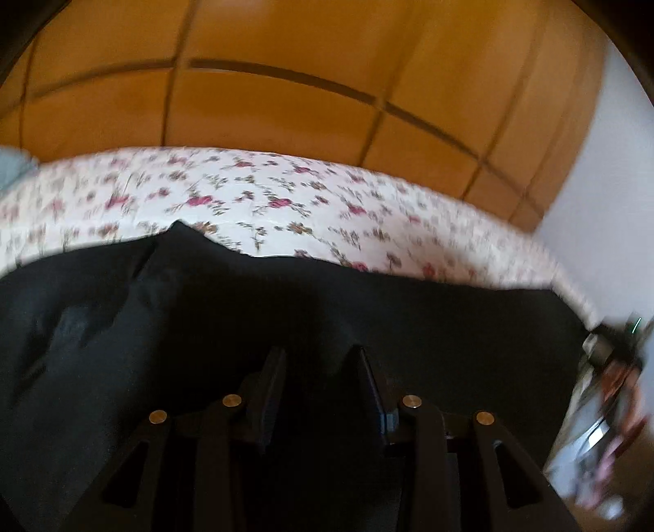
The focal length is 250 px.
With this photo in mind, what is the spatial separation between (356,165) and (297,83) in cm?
22.4

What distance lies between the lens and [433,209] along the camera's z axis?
0.44 metres

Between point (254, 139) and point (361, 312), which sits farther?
point (254, 139)

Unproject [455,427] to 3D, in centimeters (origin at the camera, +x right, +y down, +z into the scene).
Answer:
(4.3, 4.6, 6.2)

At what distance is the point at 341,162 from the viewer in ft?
1.60

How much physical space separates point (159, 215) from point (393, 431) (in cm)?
24.8

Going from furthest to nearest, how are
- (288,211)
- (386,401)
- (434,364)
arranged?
(288,211)
(434,364)
(386,401)

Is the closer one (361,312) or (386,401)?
(386,401)

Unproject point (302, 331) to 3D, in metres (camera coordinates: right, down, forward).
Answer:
(-0.010, 0.025, 0.130)

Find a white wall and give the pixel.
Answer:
[604,172]

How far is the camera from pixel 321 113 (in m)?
0.40

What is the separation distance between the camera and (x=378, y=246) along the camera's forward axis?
27.6 centimetres

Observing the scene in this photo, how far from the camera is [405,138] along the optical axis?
47.6 cm

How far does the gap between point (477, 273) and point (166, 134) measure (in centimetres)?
56.7

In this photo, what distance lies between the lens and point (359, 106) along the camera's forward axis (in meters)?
0.40

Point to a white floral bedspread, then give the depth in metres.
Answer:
(254, 192), 0.277 metres

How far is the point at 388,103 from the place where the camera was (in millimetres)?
405

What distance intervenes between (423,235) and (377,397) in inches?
12.12

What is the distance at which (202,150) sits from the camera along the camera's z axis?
0.33 meters
